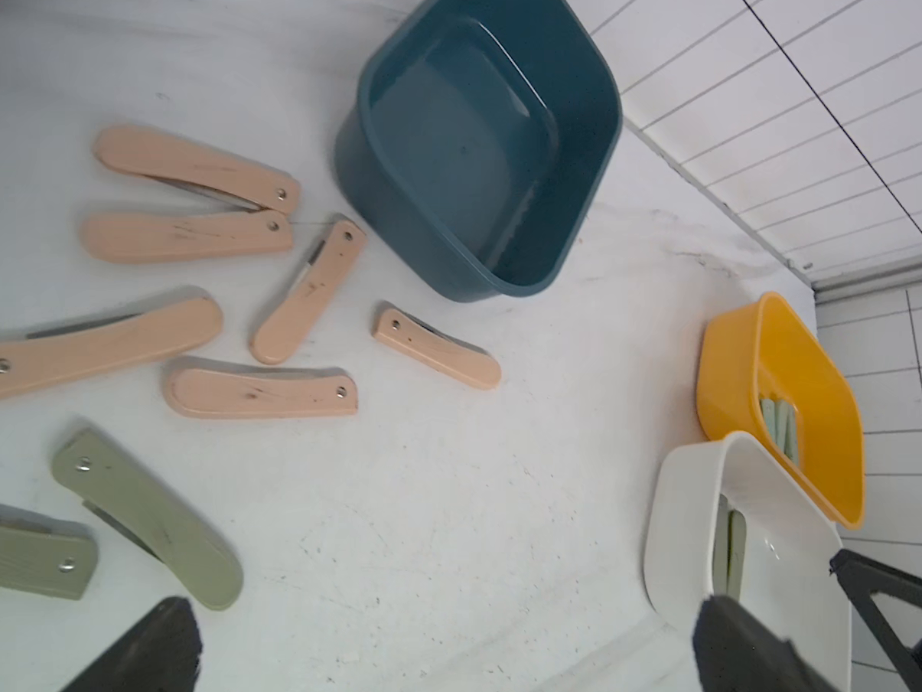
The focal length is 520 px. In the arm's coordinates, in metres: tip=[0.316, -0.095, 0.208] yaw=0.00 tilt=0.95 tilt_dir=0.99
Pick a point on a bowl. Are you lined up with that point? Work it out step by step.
Bowl: pixel (477, 138)
Spot straight below the gripper: (191, 540)
Offset right in the picture ≈ 0.175 m
Offset up in the picture ≈ 0.266 m
Picture right, in the arm's axes = (cos(yaw), sin(yaw)) = (cos(0.00), sin(0.00)) = (1.000, 0.000)
Picture up, in the arm's axes = (-sin(yaw), cos(yaw)) = (0.000, 1.000)
Move = offset right * picture right + offset up * picture up = 0.175 * (1.000, 0.000) + 0.266 * (0.000, 1.000) = (0.175, 0.266) m
Target = tip + move = (0.316, -0.095) + (0.175, 0.266) = (0.491, 0.171) m
Length of the move = sqrt(0.175^2 + 0.266^2) = 0.318 m
Lined up (within 0.02 m)? 0.318 >= 0.02, so no
